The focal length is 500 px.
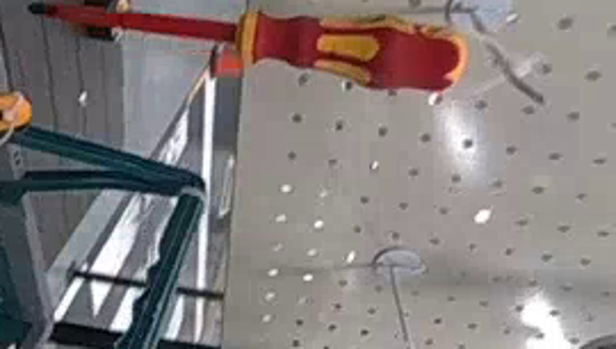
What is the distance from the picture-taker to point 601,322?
0.432m

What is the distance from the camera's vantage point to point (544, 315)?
1.413 ft

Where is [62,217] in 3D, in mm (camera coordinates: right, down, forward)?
(-357, 64, 693)

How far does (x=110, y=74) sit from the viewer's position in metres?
0.783

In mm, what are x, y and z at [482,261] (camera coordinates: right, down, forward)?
(133, 67, 400)

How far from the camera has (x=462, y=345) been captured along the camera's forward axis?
1.499ft

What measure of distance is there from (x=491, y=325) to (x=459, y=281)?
0.060 meters

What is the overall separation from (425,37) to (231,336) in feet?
1.144

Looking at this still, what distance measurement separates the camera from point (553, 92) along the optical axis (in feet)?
1.047

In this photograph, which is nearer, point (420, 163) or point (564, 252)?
point (420, 163)

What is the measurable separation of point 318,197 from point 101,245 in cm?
263.5

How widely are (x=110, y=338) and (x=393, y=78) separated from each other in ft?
1.307

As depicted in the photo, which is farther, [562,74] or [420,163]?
[420,163]

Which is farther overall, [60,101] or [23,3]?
[60,101]

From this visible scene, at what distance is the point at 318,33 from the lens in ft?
0.709

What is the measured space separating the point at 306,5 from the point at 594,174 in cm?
22.6

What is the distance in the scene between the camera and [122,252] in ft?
9.613

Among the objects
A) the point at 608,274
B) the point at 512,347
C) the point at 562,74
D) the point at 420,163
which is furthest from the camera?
the point at 512,347

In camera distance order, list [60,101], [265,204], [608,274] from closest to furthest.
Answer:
[265,204]
[608,274]
[60,101]

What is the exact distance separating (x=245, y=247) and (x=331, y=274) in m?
0.075

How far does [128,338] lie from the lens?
0.187 m

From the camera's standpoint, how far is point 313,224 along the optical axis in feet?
1.268

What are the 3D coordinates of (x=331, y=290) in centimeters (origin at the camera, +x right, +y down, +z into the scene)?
(1.9, 9.8, 42.6)
